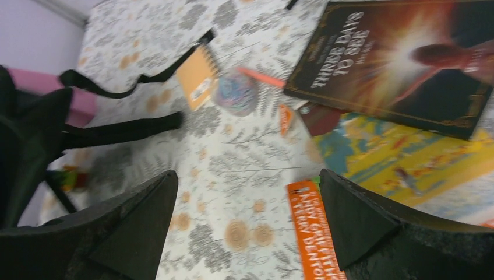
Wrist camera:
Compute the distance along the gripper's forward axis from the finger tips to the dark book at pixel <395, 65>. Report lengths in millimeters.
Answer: 150 millimeters
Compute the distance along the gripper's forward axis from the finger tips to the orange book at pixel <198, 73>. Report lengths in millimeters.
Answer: 308 millimeters
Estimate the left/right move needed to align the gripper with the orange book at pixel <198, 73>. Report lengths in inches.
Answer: 3.6 inches to the left
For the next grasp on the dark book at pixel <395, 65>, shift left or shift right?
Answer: right
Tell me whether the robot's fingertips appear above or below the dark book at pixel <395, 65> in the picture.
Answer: below
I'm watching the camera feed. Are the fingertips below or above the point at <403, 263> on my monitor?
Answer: above
